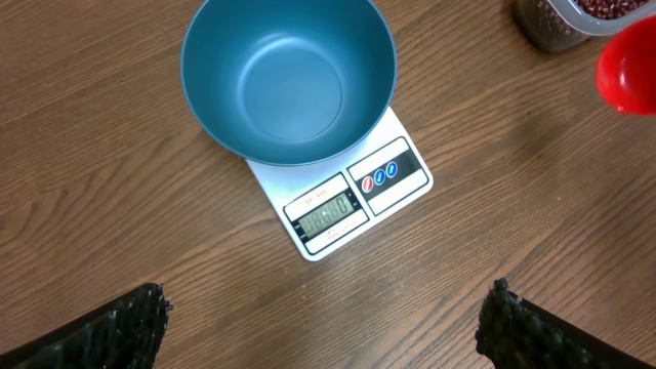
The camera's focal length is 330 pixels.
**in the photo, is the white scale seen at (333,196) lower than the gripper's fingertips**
no

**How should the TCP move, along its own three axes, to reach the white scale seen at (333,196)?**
0.4 centimetres to the right, 8.0 centimetres down, 21.6 centimetres forward

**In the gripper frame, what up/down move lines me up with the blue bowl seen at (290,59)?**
3.9 centimetres up

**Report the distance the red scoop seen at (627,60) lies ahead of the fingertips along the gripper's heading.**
roughly 18.0 centimetres

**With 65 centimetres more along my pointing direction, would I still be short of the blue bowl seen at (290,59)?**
no

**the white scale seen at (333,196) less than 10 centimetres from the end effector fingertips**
no

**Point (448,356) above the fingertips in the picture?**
no

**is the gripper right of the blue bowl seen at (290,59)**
yes

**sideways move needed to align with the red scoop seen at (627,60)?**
21.2 centimetres to the right

